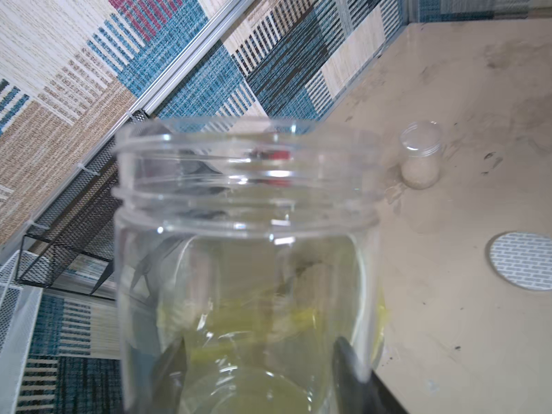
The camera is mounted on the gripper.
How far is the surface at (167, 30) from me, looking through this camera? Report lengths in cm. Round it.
43 centimetres.
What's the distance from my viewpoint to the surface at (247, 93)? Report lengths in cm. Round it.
It's 59 centimetres away.
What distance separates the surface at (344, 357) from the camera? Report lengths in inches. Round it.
It's about 3 inches away.
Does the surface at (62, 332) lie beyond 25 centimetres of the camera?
Yes.
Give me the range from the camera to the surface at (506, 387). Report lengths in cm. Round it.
It's roughly 33 centimetres from the lens.
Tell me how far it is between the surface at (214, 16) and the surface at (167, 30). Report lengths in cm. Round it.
Close to 10 centimetres.
